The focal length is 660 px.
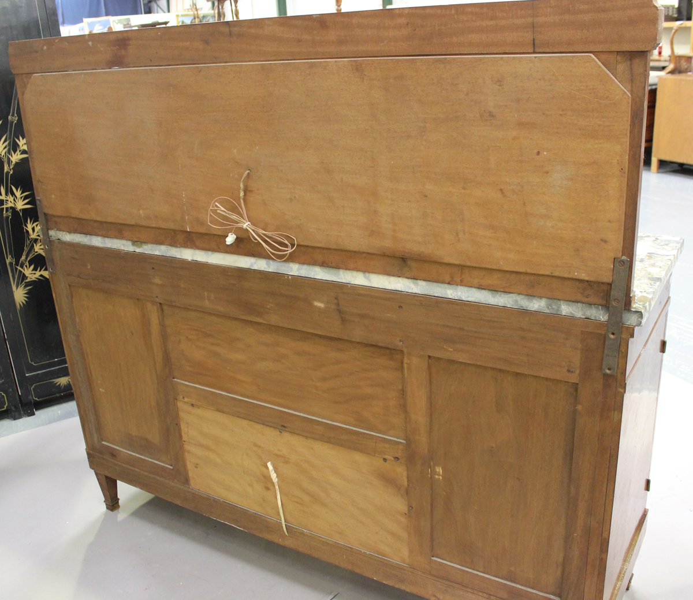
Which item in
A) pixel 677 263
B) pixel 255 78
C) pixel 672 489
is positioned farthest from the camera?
pixel 677 263

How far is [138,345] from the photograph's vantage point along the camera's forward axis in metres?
1.82

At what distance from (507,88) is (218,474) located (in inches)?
49.6

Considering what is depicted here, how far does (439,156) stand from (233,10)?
2.38 ft

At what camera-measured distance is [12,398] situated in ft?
9.13

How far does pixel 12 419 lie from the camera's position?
281cm

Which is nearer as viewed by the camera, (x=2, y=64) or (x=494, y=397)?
(x=494, y=397)

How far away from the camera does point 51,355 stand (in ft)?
9.26

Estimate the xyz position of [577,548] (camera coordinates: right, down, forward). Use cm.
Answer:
(45, 48, 127)

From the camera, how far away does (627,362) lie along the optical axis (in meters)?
1.12

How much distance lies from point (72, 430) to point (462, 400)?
1.96 metres

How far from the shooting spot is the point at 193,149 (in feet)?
4.76

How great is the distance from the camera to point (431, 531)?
1453 millimetres

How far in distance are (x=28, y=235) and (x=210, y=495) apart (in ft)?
4.90

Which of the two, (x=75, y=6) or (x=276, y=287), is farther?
(x=75, y=6)

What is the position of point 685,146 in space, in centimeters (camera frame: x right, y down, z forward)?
(290, -131, 561)

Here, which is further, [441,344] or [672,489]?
[672,489]

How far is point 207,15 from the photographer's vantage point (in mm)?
2318

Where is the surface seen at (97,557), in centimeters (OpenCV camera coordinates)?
(-74, 77, 195)

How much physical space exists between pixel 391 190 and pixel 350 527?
0.84 metres

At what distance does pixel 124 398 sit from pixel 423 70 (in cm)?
133

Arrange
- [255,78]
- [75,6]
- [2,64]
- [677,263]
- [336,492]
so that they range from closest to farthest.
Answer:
1. [255,78]
2. [336,492]
3. [2,64]
4. [677,263]
5. [75,6]

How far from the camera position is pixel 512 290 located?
1173 millimetres
